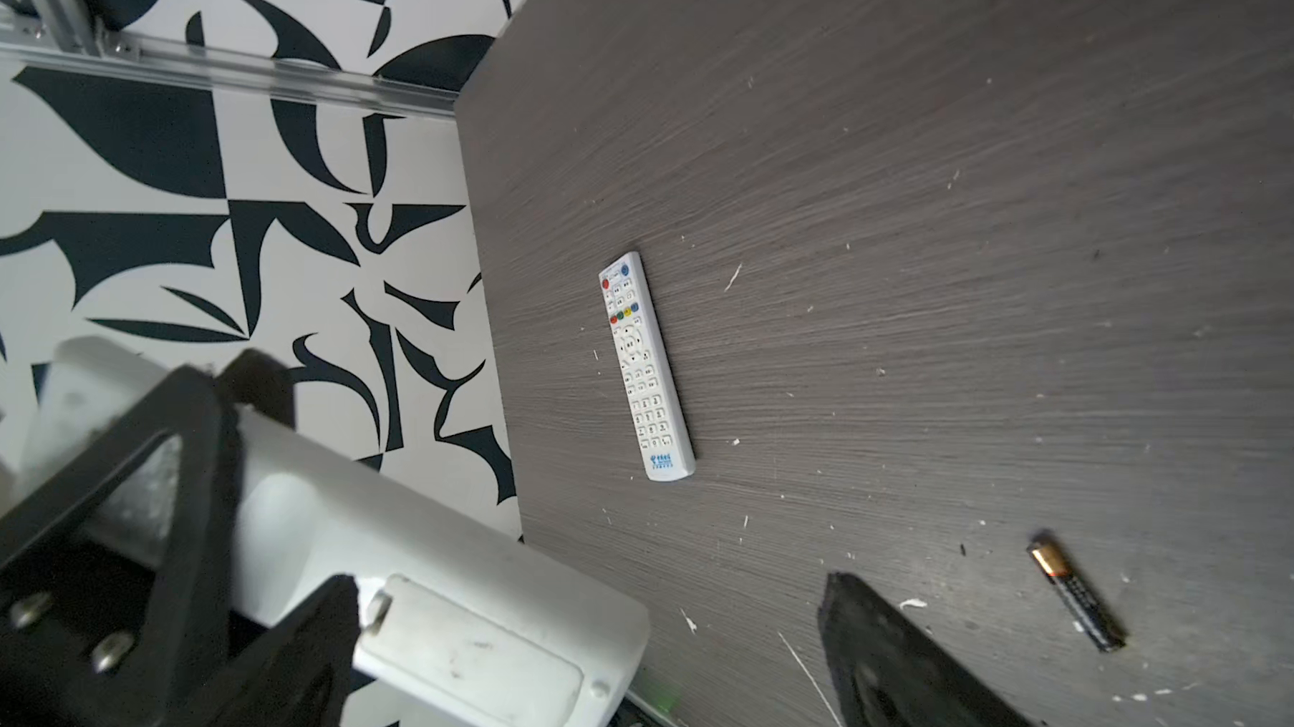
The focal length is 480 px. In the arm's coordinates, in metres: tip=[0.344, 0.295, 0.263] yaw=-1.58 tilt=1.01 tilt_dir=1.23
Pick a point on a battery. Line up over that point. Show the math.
Battery: at (1100, 627)
Where the gripper would land: (1018, 379)
Offset right in the image ≈ 0.042 m
Offset up in the image ≈ -0.096 m
Image right, in the arm's axes = (cos(yaw), sin(yaw)) = (cos(-1.58), sin(-1.58)) = (-0.009, -1.000)
Image up, in the arm's axes = (-sin(yaw), cos(yaw)) = (1.000, -0.009)
Move = offset right × image right + offset up × image up = 0.042 × (-0.009, -1.000) + (-0.096) × (1.000, -0.009) = (-0.096, -0.041) m
New position = tip + move = (0.344, 0.295) + (-0.096, -0.041) = (0.248, 0.254) m
Length of the move = √((-0.096)² + (-0.041)²) = 0.104 m
Lined up before the move (within 0.02 m)? 0.104 ≥ 0.02, so no
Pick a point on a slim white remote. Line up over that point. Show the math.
Slim white remote: at (656, 412)
Where the gripper would land: (1018, 379)
Offset right in the image ≈ -0.219 m
Offset up in the image ≈ -0.076 m
Image right, in the arm's axes = (cos(yaw), sin(yaw)) = (cos(-1.58), sin(-1.58)) = (-0.009, -1.000)
Image up, in the arm's axes = (-sin(yaw), cos(yaw)) = (1.000, -0.009)
Move = offset right × image right + offset up × image up = -0.219 × (-0.009, -1.000) + (-0.076) × (1.000, -0.009) = (-0.074, 0.220) m
New position = tip + move = (0.344, 0.295) + (-0.074, 0.220) = (0.270, 0.515) m
Length of the move = √((-0.074)² + 0.220²) = 0.232 m
Lined up before the move (within 0.02 m)? 0.232 ≥ 0.02, so no
